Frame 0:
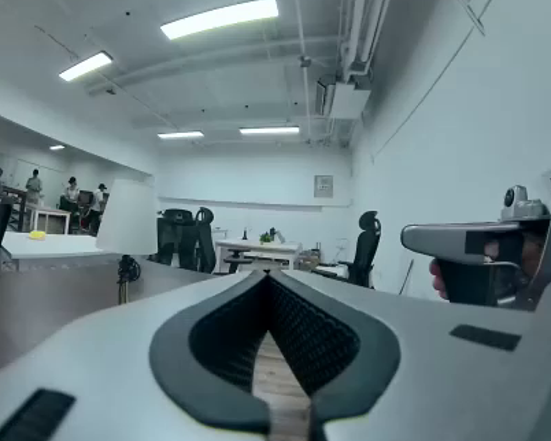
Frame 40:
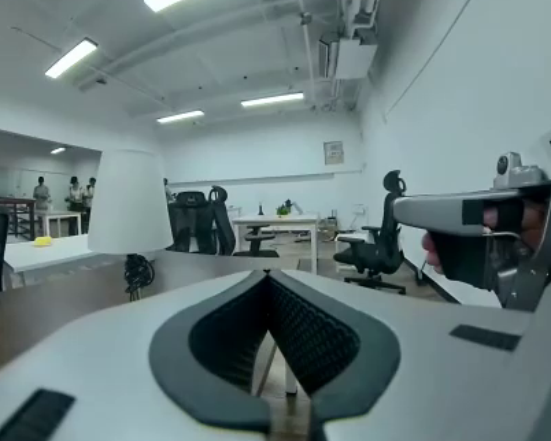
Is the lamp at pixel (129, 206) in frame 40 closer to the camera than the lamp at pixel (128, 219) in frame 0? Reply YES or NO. YES.
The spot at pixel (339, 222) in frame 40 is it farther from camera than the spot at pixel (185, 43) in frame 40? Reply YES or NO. YES.
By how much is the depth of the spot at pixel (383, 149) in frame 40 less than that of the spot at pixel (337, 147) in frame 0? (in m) 1.69 m.
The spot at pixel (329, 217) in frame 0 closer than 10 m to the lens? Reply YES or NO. YES.
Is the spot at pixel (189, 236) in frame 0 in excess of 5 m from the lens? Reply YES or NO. NO.
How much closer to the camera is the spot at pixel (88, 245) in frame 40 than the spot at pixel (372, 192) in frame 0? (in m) 2.93 m.
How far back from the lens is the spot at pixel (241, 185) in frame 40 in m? Roughly 4.83 m.
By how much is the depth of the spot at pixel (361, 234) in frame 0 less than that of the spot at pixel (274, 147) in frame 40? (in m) 2.89 m.
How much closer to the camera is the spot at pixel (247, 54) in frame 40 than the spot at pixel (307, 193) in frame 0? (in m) 2.26 m.
